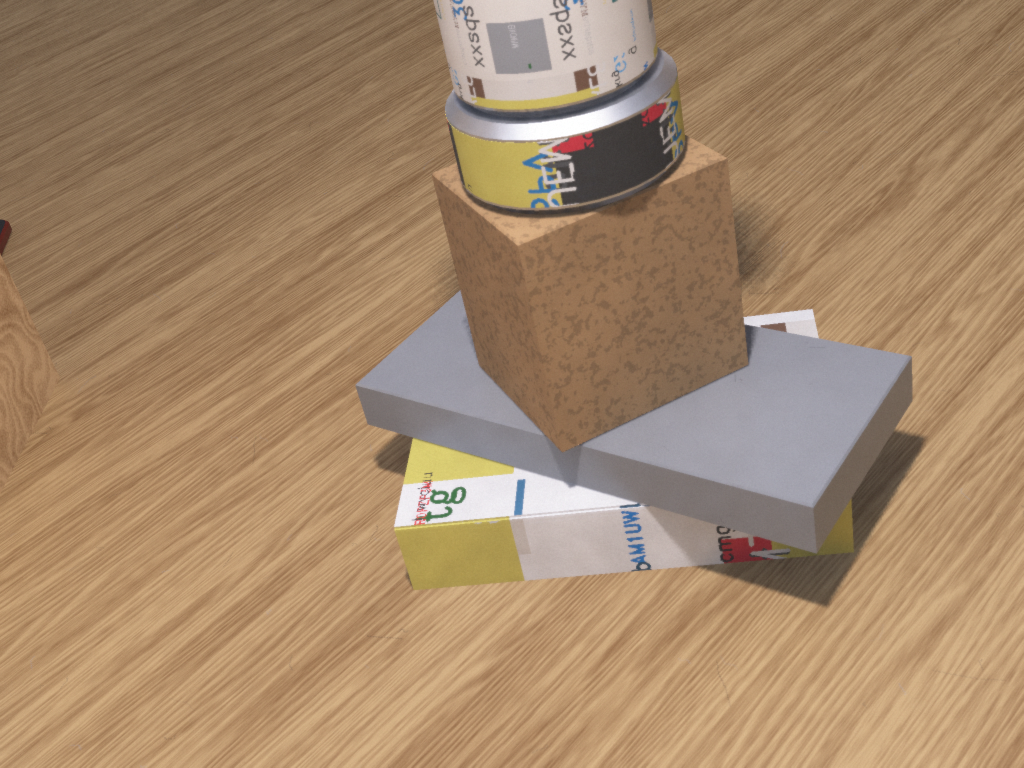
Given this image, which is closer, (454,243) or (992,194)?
(454,243)

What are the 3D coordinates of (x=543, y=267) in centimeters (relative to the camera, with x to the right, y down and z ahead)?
(1.1, -4.1, 45.1)

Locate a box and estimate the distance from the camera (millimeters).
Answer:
(686,451), 482 millimeters

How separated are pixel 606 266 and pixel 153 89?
0.745 m

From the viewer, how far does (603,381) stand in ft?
1.598

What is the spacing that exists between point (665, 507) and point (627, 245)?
0.336 ft

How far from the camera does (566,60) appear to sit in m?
0.421

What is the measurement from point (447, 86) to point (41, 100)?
1.291 ft

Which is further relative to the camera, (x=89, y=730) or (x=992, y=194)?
(x=992, y=194)

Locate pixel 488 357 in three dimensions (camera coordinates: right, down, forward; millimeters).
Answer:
(-10, -11, 534)

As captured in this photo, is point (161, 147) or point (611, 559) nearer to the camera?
point (611, 559)

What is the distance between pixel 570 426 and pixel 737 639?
0.331 ft

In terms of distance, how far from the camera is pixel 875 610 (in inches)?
18.85

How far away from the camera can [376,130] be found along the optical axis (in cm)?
93.2

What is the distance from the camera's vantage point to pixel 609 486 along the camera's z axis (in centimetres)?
50.3

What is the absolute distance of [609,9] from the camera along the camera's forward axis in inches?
16.47

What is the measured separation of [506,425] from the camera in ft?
1.698

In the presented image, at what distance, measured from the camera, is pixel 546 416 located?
1.619 feet
